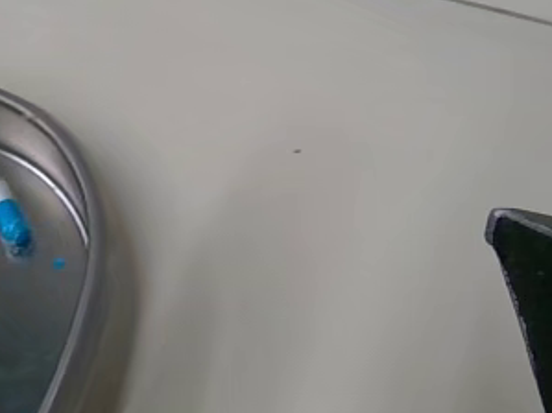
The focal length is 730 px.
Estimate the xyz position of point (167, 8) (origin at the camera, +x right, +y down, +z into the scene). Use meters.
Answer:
(-0.036, -0.066, 0.235)

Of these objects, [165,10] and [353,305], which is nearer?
[353,305]

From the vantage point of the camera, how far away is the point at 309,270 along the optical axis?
0.573ft

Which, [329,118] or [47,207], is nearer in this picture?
[47,207]

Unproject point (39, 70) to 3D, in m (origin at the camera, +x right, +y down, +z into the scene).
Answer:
(-0.072, -0.042, 0.212)

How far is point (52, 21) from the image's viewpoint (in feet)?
0.747

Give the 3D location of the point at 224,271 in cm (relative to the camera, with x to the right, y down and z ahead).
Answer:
(-1.3, 1.6, 17.3)

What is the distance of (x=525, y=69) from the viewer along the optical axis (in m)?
0.225

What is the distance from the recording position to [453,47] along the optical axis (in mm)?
230

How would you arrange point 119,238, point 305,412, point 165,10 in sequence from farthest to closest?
1. point 165,10
2. point 119,238
3. point 305,412

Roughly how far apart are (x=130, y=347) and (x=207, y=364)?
18mm

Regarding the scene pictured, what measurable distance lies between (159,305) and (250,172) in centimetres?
4.6

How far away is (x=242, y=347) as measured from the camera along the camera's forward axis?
161 millimetres

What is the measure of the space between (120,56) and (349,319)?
0.109m

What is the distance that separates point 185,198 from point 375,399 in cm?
6.8

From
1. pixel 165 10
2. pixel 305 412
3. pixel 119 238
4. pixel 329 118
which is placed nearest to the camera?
pixel 305 412

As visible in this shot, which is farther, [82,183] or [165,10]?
[165,10]

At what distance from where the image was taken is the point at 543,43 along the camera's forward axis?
23.3cm

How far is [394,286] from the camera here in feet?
0.569

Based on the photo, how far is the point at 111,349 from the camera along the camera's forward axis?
15.9 cm

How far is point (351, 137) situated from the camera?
203 millimetres

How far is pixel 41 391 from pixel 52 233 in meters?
0.041
